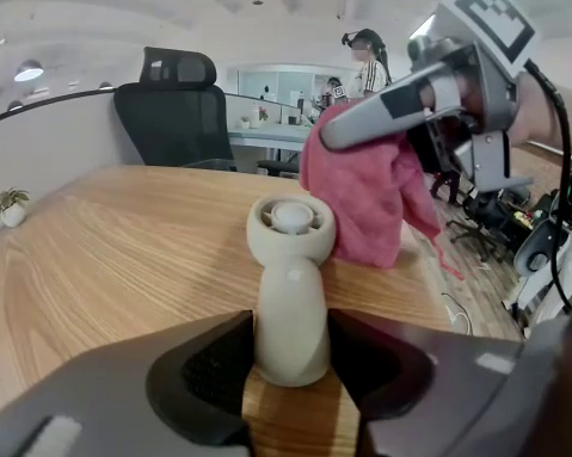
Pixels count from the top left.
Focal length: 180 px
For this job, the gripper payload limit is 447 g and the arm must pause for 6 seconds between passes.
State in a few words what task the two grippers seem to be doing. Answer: Wiping a cream-coloured object with a cloth
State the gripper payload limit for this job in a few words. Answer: 447 g
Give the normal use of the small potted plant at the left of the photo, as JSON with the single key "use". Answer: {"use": "decoration"}
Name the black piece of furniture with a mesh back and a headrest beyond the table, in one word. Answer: Chair
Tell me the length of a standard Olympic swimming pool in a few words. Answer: 50 metres
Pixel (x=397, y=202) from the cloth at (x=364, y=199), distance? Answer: about 0.027 m
